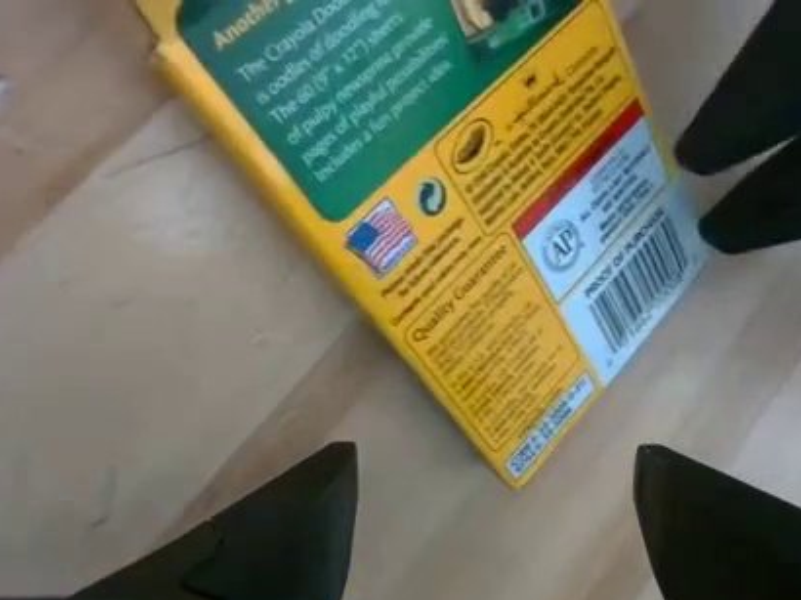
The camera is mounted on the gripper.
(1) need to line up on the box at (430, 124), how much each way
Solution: 1.1 centimeters left and 5.6 centimeters up, then it's aligned.
